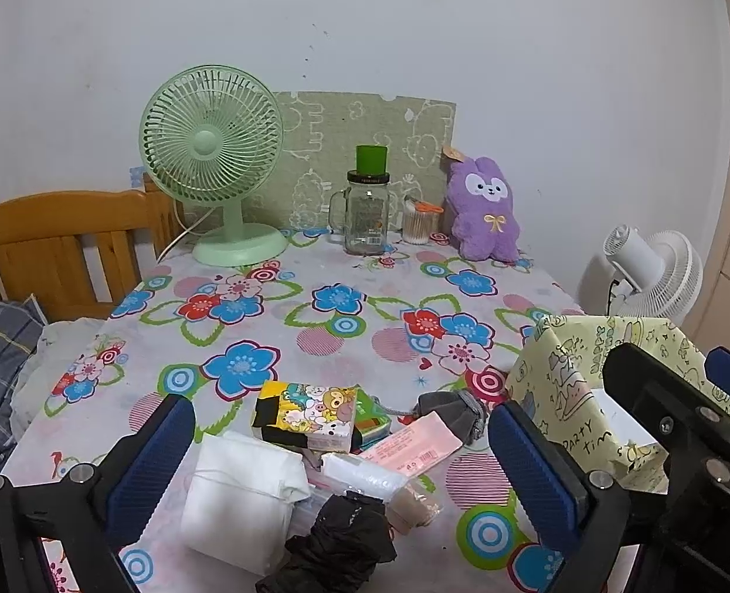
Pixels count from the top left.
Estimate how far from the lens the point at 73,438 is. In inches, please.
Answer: 9.3in
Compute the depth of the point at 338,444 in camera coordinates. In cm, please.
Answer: 23.8cm
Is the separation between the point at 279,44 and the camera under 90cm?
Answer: Yes
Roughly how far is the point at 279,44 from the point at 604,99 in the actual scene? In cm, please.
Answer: 75.6cm
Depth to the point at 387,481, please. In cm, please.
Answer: 22.4cm
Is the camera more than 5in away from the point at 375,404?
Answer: Yes
